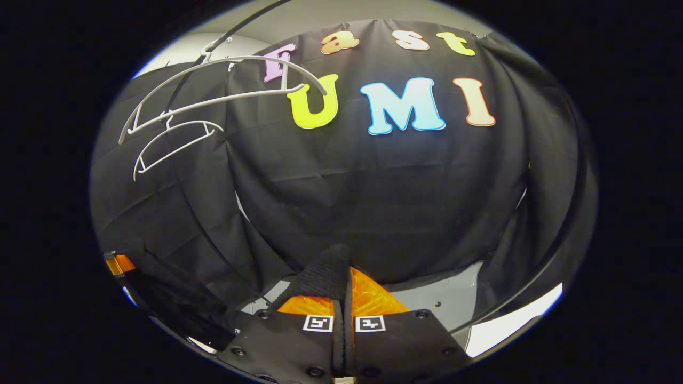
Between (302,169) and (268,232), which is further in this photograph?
(268,232)

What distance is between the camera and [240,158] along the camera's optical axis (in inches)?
34.84

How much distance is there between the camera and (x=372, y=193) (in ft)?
2.486

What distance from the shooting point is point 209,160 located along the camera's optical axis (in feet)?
2.646

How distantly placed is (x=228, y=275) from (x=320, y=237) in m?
0.792

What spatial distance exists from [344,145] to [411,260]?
819mm

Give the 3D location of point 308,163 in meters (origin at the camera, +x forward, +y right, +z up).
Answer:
(0.777, -0.165, 0.174)

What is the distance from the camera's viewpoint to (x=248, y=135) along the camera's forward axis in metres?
0.813

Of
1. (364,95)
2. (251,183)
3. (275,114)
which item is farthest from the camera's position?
(251,183)

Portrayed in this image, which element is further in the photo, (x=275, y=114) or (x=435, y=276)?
(x=435, y=276)

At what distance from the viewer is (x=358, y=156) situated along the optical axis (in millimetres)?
715

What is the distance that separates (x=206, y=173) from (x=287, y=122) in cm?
62.4

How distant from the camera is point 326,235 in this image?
899mm

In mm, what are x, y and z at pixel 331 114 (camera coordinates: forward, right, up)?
(693, -55, 422)

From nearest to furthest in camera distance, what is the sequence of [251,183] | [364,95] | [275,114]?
1. [364,95]
2. [275,114]
3. [251,183]

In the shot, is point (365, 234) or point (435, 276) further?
point (435, 276)

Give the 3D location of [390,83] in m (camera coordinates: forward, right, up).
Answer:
(0.580, 0.208, 0.571)

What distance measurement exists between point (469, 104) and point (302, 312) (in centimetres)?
90.1

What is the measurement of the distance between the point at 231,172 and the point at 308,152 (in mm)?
582

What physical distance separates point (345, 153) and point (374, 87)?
0.384 meters

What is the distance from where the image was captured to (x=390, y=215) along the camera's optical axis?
77.9cm

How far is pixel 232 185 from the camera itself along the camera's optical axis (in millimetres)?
969

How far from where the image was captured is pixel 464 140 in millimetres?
563
